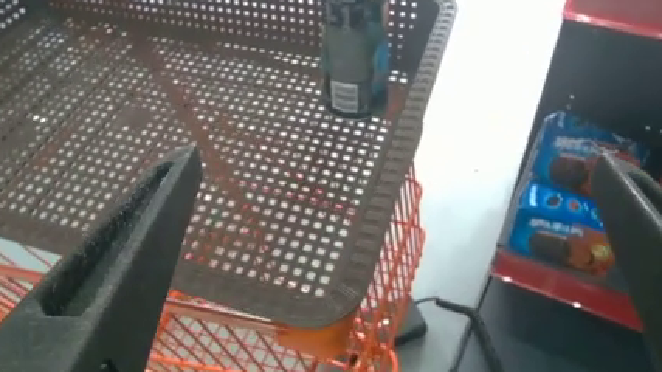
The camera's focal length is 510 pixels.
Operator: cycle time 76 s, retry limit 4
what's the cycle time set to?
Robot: 76 s
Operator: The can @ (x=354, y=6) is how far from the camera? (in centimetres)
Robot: Its depth is about 37.7 cm.
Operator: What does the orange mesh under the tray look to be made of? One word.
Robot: Metal
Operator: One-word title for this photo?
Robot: Basket
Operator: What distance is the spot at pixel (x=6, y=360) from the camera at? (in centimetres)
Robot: The depth is 7.3 cm.
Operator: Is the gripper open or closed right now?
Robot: open, jaws wide apart
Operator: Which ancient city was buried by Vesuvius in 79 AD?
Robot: Pompeii
